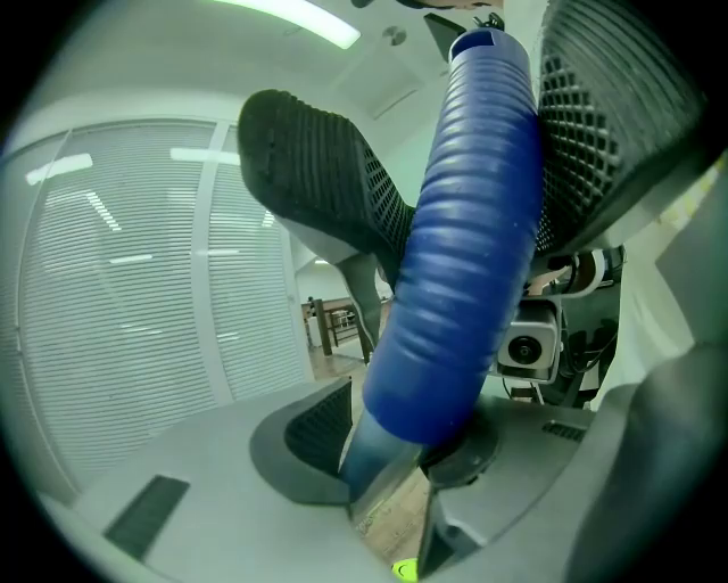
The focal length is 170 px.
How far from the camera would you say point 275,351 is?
0.82 metres

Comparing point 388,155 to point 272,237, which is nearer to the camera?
point 272,237

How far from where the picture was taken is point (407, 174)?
1.31m

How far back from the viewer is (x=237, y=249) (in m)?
0.76

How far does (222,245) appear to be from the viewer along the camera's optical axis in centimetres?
70.8

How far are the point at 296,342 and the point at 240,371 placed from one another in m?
0.33

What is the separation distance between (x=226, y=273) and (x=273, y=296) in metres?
0.27

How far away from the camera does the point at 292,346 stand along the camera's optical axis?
0.89m

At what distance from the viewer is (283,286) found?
91.5 centimetres

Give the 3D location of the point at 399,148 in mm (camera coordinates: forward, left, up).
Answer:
(1305, -289, 1317)

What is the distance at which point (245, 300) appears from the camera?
29.96 inches

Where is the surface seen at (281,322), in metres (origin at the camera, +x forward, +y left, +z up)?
(0.874, 0.477, -0.175)

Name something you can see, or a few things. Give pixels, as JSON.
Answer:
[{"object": "grip", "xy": [455, 252]}]

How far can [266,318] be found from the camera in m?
0.82

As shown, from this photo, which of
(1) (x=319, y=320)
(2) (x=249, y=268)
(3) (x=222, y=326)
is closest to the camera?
(3) (x=222, y=326)

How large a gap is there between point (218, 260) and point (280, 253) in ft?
1.10

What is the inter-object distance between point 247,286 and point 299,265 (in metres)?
3.59
